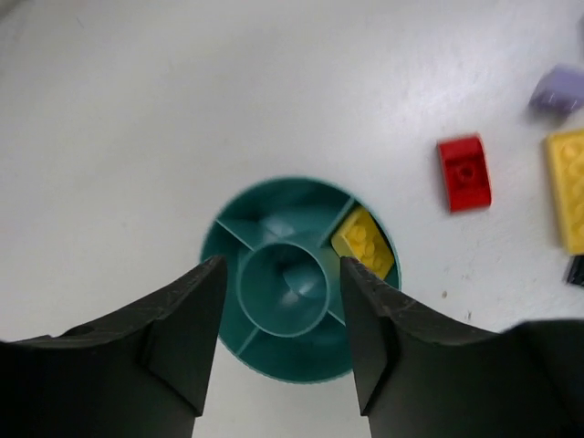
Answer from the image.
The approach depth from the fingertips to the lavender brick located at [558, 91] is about 15.4cm.
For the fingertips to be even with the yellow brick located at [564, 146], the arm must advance 13.9cm.
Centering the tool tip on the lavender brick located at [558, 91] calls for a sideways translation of 19.9cm to the right.
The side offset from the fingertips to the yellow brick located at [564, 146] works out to 21.7cm to the right.
